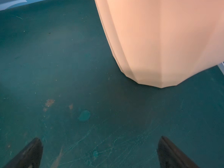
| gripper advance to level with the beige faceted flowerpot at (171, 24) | 3.6 cm |
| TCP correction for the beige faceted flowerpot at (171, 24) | right 5.3 cm, up 7.7 cm |
